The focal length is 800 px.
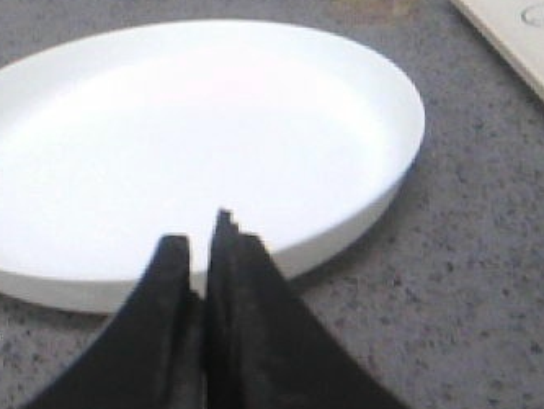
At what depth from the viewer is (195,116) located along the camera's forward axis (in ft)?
1.094

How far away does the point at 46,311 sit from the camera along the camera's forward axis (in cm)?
23.6

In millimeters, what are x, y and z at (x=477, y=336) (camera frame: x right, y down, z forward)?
(53, 33, 217)

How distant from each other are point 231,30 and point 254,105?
0.163ft

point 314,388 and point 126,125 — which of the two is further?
point 126,125

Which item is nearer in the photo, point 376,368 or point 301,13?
point 376,368

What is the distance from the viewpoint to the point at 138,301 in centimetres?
9.9

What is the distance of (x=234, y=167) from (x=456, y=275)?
9.4cm

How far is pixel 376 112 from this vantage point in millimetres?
307

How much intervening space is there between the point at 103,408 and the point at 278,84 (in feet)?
0.928

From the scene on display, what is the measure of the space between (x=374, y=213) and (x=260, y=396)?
6.62 inches

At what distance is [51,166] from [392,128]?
131mm

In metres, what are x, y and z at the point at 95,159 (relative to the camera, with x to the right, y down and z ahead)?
(-0.069, -0.017, 0.308)

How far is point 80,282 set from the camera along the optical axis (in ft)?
0.707

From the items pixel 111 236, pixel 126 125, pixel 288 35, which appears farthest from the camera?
pixel 288 35

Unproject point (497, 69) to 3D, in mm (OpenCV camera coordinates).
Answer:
(97, -59, 351)

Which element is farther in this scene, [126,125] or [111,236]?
[126,125]

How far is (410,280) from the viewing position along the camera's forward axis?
0.778ft

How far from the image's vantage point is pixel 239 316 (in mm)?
95

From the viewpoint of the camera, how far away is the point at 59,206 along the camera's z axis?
281mm

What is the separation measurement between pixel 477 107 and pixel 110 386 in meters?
0.269

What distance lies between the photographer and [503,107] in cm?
32.2

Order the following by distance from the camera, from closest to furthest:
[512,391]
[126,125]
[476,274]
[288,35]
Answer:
[512,391] < [476,274] < [126,125] < [288,35]
